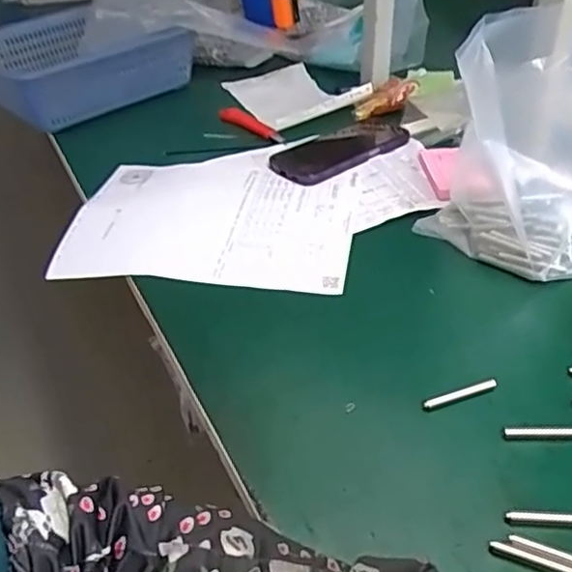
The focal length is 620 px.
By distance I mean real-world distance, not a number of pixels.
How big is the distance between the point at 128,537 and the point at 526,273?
0.42 metres

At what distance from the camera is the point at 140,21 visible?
0.97 m

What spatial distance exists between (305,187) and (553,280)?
27.8cm

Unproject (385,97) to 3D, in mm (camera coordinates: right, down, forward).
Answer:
(130, -247, 820)

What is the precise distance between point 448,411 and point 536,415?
0.201 feet

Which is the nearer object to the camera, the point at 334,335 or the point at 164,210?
the point at 334,335

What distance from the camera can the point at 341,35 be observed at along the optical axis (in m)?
0.94

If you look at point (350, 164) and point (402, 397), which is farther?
point (350, 164)

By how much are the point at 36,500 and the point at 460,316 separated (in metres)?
0.37

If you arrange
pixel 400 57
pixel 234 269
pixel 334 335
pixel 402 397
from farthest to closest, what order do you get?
pixel 400 57 > pixel 234 269 > pixel 334 335 > pixel 402 397

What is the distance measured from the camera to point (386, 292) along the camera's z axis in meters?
0.55

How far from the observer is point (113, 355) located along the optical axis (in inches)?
92.84

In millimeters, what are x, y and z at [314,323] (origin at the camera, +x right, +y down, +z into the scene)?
(24, 32, 529)

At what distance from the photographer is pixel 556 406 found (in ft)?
1.47

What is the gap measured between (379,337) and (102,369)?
81.42 inches

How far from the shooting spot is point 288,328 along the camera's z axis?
0.52 metres

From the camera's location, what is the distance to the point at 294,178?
2.313ft

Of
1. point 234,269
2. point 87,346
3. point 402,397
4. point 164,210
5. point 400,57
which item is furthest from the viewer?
point 87,346

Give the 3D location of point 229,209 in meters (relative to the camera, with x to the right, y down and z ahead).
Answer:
(-0.060, -0.081, 0.662)

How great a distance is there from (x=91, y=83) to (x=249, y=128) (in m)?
0.23

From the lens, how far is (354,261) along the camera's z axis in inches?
23.45

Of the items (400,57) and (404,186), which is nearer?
(404,186)

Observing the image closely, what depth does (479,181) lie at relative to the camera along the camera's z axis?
65.7cm
